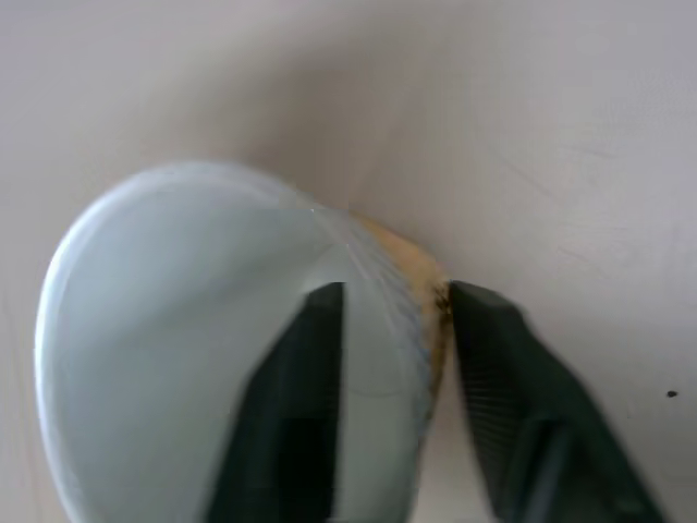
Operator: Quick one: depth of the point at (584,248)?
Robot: About 5.0 in
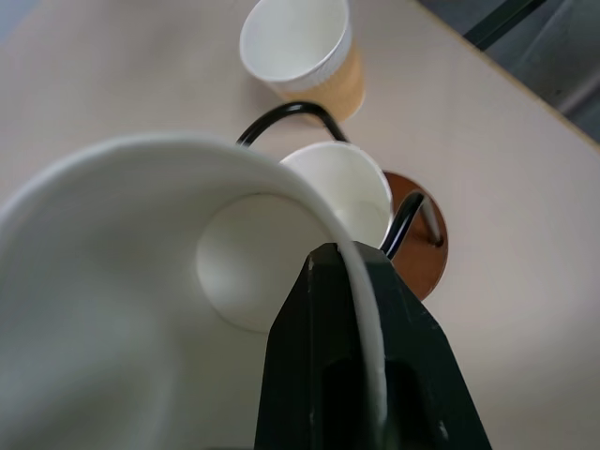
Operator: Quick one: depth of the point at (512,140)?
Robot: About 9.9 in
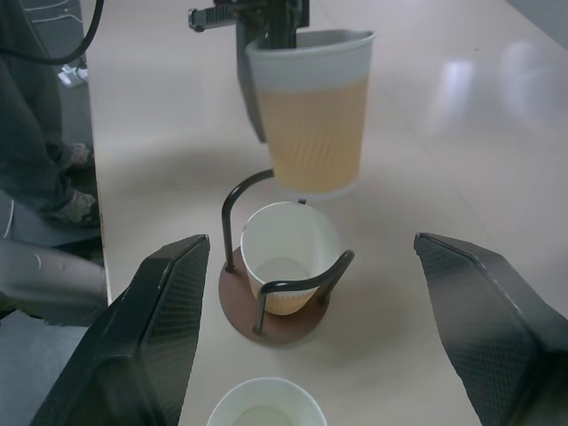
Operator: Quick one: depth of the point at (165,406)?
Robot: About 2.7 in
